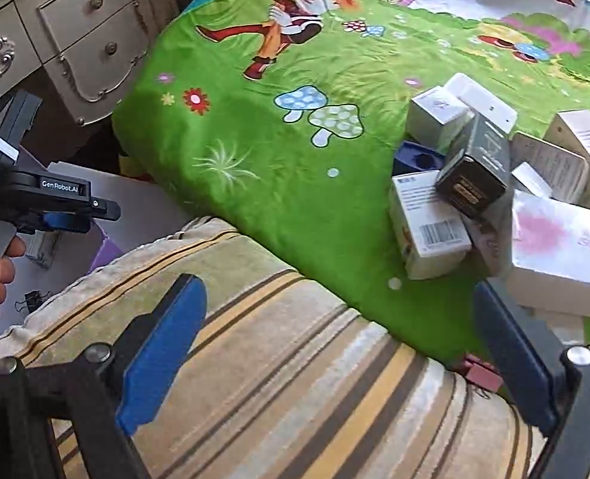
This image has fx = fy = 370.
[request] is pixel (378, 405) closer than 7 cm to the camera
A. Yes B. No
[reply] B
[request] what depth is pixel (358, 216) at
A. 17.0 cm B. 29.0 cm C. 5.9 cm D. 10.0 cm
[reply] B
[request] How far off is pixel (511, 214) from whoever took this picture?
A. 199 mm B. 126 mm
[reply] A
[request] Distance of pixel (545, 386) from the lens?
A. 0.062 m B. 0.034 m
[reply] A
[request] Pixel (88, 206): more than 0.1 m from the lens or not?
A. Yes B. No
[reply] A
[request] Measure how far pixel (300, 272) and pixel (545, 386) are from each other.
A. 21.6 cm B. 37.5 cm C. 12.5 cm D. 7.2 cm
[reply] A
